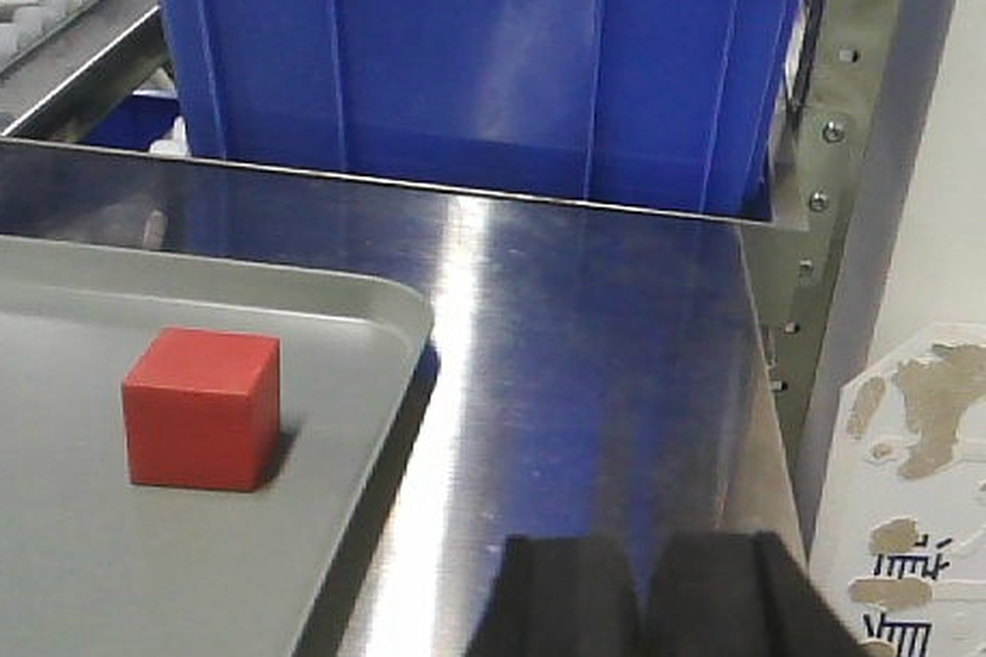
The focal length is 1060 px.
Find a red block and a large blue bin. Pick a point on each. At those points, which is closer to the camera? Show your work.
Red block: at (199, 393), depth: about 30.0 cm
Large blue bin: at (539, 16), depth: about 53.2 cm
Depths: 30.0 < 53.2
Closer: red block
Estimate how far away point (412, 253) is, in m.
0.496
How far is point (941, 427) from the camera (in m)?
0.877
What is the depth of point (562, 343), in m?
0.433
